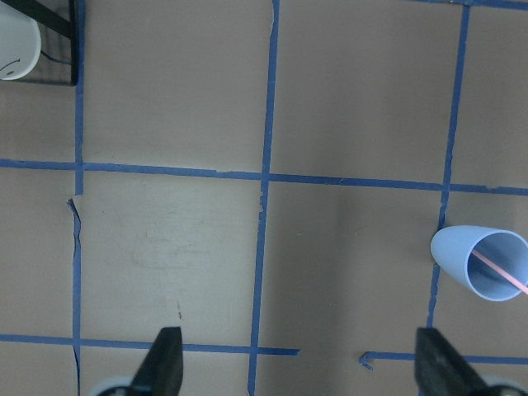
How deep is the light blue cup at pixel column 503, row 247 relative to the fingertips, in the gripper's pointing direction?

293 millimeters

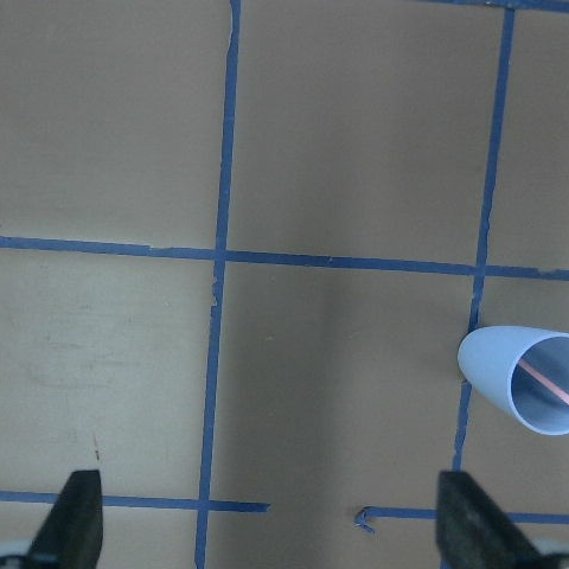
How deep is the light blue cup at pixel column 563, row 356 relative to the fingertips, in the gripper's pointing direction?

290 millimeters

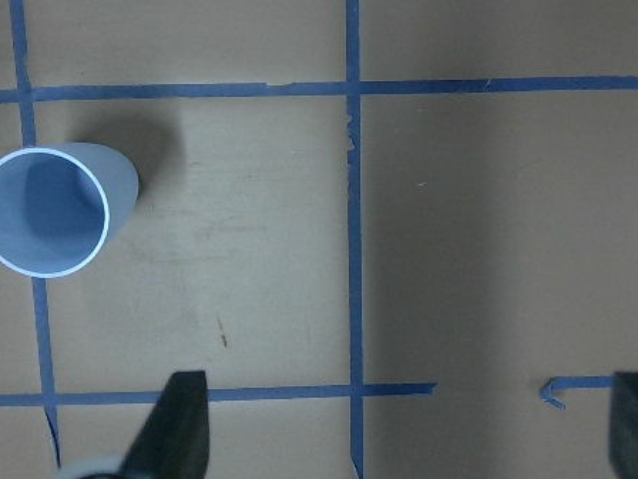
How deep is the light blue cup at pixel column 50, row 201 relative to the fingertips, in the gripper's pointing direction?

311 millimeters

